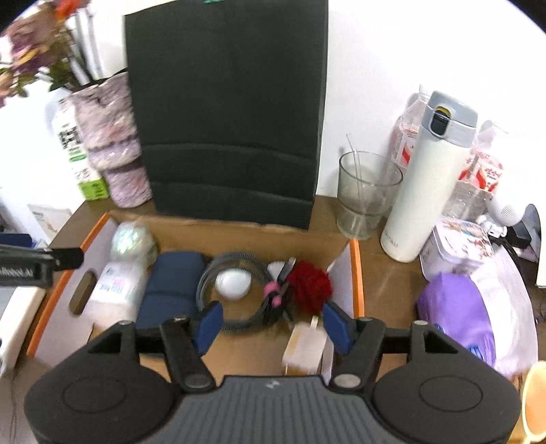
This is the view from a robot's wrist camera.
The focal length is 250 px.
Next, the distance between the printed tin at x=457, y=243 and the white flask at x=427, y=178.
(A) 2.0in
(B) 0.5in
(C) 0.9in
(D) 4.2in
(D) 4.2in
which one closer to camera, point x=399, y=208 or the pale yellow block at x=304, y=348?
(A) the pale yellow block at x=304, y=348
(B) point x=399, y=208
(A) the pale yellow block at x=304, y=348
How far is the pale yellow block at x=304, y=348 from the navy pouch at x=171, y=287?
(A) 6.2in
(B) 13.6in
(A) 6.2in
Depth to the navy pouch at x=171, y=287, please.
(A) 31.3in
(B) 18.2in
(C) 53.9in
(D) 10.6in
(D) 10.6in
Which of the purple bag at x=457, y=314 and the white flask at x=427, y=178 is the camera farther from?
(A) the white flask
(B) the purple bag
(A) the white flask
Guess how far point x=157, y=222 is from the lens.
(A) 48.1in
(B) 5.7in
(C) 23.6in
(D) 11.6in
(D) 11.6in
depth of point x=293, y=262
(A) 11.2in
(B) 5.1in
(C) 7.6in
(A) 11.2in
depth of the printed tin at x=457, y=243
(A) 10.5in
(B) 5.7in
(A) 10.5in
